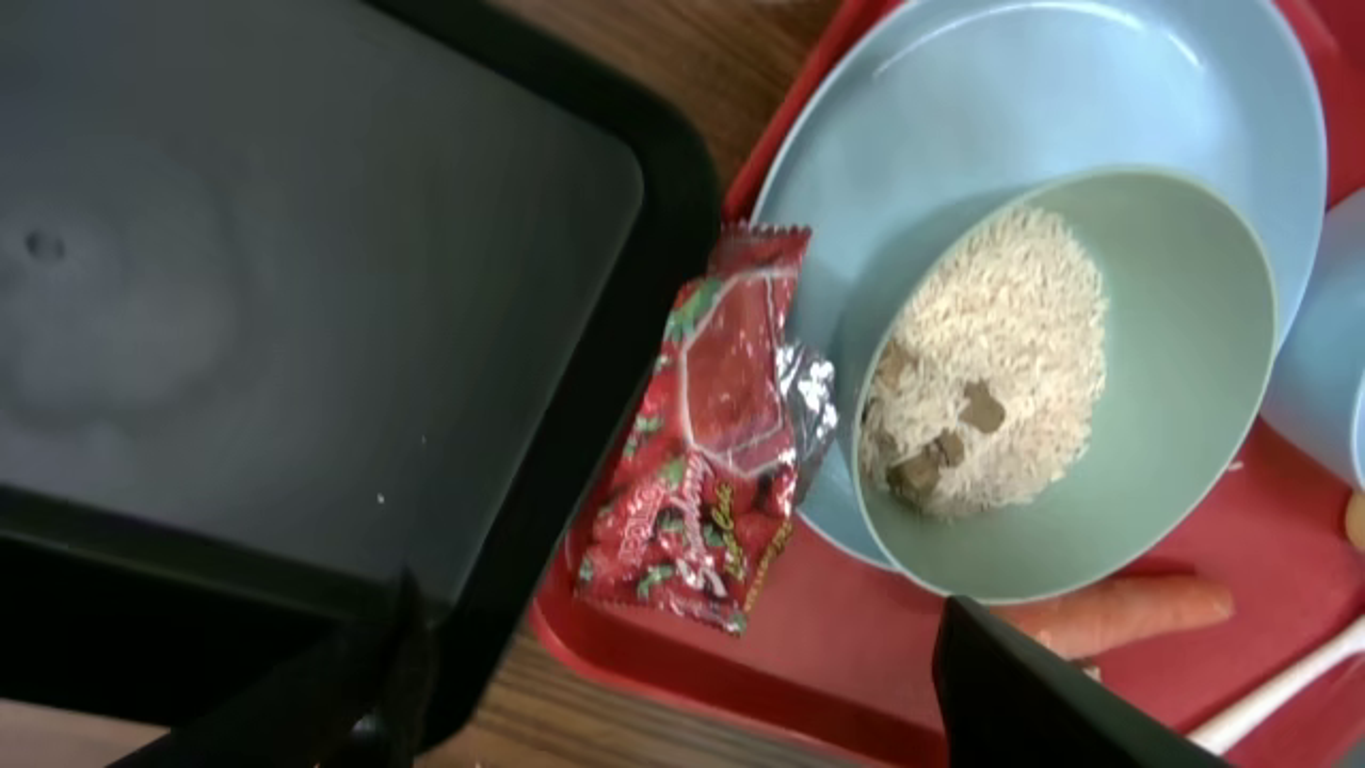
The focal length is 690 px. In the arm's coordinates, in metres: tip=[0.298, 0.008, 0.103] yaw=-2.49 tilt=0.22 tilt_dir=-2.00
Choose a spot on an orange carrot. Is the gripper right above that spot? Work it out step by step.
Orange carrot: pixel (1131, 609)
Where the gripper would land: (616, 415)
Gap right in the image ≈ 0.185 m
Gap up in the image ≈ -0.094 m
Image right, in the arm's axes = (cos(yaw), sin(yaw)) = (cos(-2.49), sin(-2.49)) = (-0.795, -0.606)
Image up, in the arm's axes = (-sin(yaw), cos(yaw)) = (0.606, -0.795)
Move = gap right × image right + gap up × image up = 0.185 × (-0.795, -0.606) + (-0.094) × (0.606, -0.795) = (-0.204, -0.037) m
Goal = tip + move = (0.298, 0.008) + (-0.204, -0.037) = (0.094, -0.029) m
Length of the move = √((-0.204)² + (-0.037)²) = 0.207 m
Lined up (within 0.02 m)? 0.207 ≥ 0.02, so no
